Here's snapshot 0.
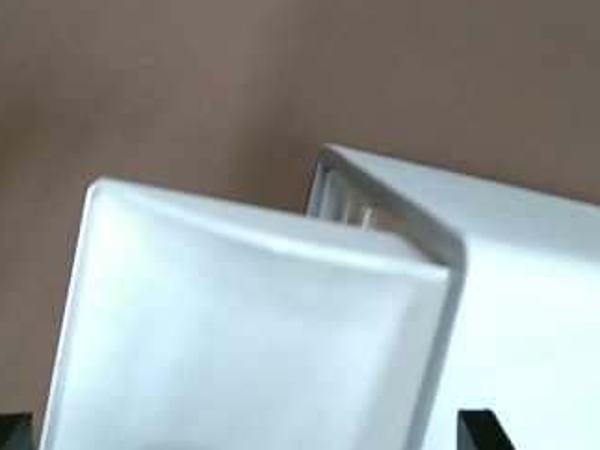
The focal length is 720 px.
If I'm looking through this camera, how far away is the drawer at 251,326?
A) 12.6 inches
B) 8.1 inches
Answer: A
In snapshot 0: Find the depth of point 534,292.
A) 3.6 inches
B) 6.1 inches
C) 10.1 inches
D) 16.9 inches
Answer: C
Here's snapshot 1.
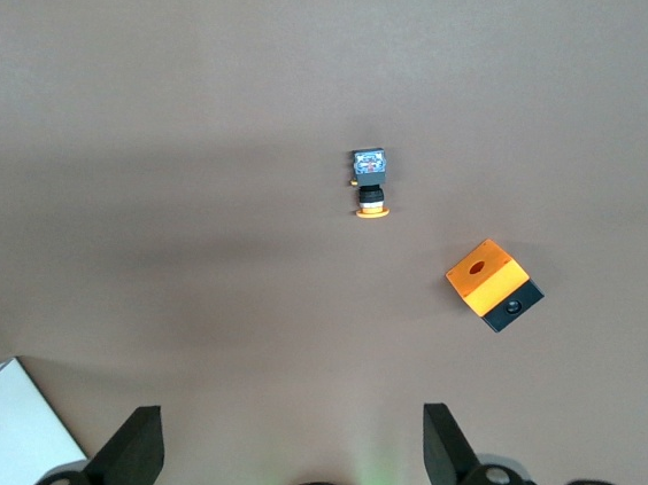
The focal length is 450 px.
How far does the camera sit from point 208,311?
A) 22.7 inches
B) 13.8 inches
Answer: A
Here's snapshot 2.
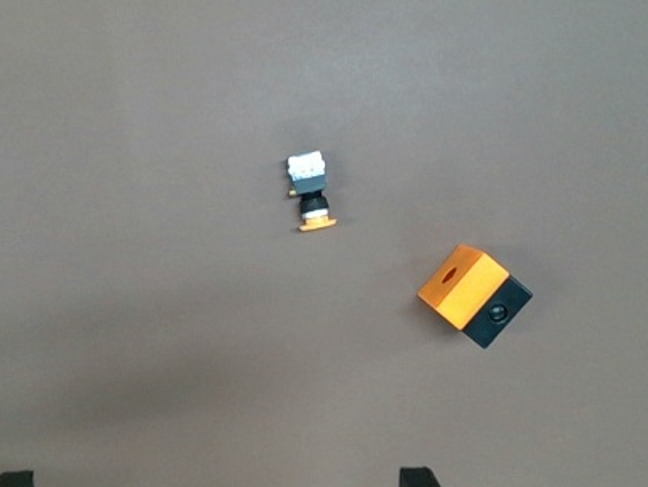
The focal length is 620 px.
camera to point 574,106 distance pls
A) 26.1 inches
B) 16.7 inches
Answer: A
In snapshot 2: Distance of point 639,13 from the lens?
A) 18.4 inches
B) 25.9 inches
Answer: B
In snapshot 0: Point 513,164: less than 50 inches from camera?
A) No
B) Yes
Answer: B
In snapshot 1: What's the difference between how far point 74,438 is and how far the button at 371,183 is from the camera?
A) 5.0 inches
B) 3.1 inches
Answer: A
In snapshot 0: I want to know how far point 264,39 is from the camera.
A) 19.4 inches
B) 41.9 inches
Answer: A
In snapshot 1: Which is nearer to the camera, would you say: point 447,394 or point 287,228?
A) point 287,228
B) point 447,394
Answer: A
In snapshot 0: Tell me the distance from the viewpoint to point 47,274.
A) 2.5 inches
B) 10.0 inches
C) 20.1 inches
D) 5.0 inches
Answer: C
